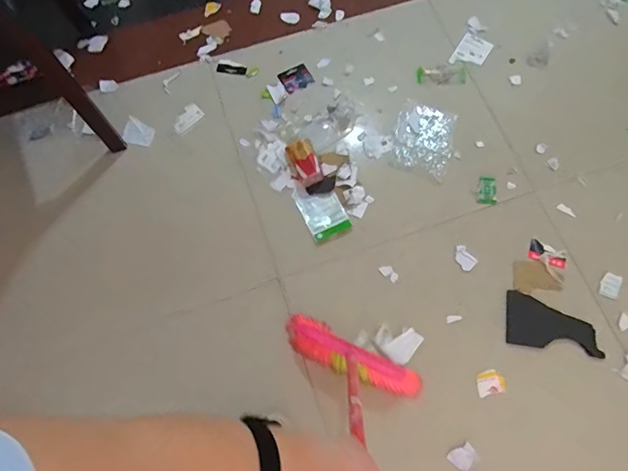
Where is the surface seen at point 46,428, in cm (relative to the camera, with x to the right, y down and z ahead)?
(-14.3, 10.3, 22.9)

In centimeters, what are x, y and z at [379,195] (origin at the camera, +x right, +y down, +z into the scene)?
(18.9, -11.5, 123.7)

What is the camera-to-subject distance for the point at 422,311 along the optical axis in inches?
45.05

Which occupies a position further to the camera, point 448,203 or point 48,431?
point 448,203

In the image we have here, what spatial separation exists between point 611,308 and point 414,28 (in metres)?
1.026

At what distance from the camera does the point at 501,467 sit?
3.371ft

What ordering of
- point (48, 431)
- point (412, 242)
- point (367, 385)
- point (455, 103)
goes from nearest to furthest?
point (48, 431), point (367, 385), point (412, 242), point (455, 103)

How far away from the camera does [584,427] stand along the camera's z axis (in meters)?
1.042

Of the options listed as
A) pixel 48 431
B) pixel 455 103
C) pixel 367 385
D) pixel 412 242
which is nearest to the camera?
pixel 48 431

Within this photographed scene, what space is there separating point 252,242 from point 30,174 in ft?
2.494

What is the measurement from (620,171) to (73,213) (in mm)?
1591

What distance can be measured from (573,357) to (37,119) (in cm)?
164.2

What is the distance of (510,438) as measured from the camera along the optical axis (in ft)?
3.429

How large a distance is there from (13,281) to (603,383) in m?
1.579

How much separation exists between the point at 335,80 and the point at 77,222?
0.886 metres

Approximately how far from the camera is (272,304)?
48.28 inches

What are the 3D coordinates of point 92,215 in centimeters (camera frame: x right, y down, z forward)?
(-64.3, -6.0, 125.0)

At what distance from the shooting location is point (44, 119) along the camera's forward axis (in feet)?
4.233

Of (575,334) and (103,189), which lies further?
(103,189)

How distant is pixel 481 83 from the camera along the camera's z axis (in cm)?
134.7

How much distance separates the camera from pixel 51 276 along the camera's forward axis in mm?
1232

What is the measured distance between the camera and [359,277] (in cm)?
119.7

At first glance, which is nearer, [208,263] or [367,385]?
[367,385]
